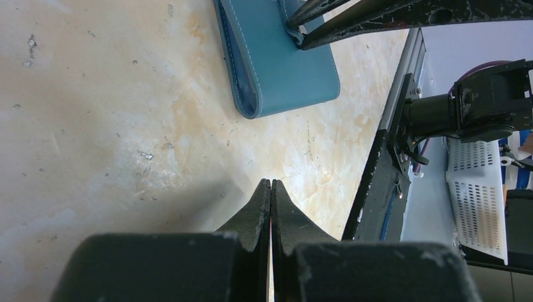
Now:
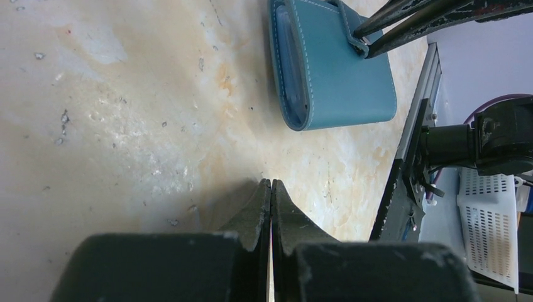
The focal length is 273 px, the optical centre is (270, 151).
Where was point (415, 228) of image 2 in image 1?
[401, 196]
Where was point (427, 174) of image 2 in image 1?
[412, 144]
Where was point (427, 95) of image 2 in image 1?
[411, 70]
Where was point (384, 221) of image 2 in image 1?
[369, 186]
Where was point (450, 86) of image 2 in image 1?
[435, 64]
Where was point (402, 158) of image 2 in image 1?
[386, 128]
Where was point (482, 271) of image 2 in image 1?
[473, 245]
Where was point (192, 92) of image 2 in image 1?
[162, 36]
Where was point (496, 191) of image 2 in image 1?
[483, 165]
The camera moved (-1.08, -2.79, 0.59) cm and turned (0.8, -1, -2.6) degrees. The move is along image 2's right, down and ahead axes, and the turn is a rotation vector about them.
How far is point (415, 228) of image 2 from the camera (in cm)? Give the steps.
Same point in image 1: (401, 196)
Lens distortion: small
Without the rotation = (401, 196) rotated by (-0.8, 1, 2.6) degrees = (405, 206)
Disparity in y = 206 − 228 = -22 px
Pixels from centre = 206 − 151 = 55 px
Depth = (focal length × move down − pixels from centre × move ahead) / disparity = (273 × (-2.79) − 55 × 0.59) / (-22) = (-761.67 − 32.45) / (-22) = -794.12 / (-22) = 36.1 cm
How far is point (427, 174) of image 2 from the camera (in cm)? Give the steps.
Same point in image 1: (412, 144)
Lens distortion: small
Without the rotation = (412, 144) rotated by (-0.8, 1, 2.6) degrees = (418, 154)
Disparity in y = 154 − 174 = -20 px
Pixels from centre = 154 − 151 = 3 px
Depth = (focal length × move down − pixels from centre × move ahead) / disparity = (273 × (-2.79) − 3 × 0.59) / (-20) = (-761.67 − 1.77) / (-20) = -763.44 / (-20) = 38.2 cm
